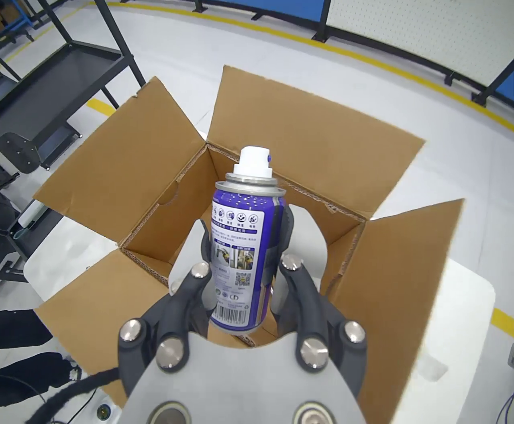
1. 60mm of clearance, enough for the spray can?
yes
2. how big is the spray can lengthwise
110mm
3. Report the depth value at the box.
277mm
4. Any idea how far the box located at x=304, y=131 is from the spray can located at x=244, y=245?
236mm
